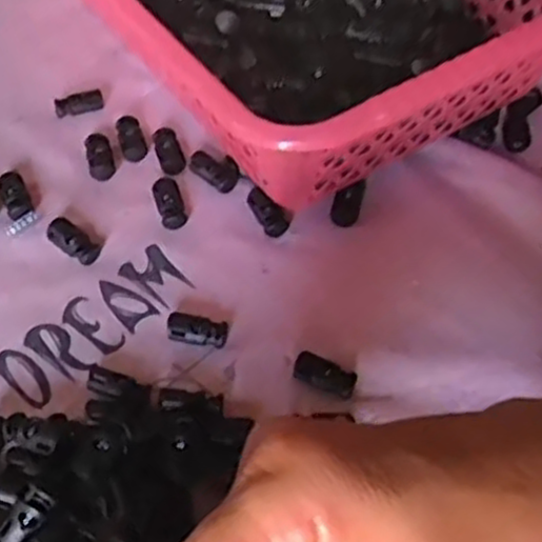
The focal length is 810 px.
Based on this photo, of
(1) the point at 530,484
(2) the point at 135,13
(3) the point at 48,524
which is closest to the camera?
(1) the point at 530,484

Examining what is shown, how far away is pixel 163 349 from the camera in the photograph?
363 mm

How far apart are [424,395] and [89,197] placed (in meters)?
0.193

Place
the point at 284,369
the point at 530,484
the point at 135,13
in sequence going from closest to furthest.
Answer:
the point at 530,484 < the point at 284,369 < the point at 135,13

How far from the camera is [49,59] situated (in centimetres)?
48.0

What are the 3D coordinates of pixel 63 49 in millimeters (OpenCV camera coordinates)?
(-124, -131, 484)

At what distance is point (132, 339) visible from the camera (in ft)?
1.204

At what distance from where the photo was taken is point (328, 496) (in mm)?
194

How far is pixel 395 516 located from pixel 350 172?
0.229m

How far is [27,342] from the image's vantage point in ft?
1.176

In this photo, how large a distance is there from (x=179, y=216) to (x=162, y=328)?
68 mm

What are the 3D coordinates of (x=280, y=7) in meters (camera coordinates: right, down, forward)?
(0.004, -0.132, 0.424)

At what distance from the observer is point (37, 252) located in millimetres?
390

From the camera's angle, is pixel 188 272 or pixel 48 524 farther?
pixel 188 272

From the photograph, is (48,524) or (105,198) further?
(105,198)

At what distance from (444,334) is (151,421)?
0.486 ft

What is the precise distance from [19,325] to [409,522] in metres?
0.225

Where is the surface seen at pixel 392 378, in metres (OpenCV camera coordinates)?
(0.054, 0.048, 0.366)

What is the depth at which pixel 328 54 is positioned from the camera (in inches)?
16.64

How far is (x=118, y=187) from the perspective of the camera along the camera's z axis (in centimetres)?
42.2

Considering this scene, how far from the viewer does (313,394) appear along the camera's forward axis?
1.153 ft

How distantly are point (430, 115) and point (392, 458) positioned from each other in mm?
233

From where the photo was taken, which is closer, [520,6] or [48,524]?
[48,524]
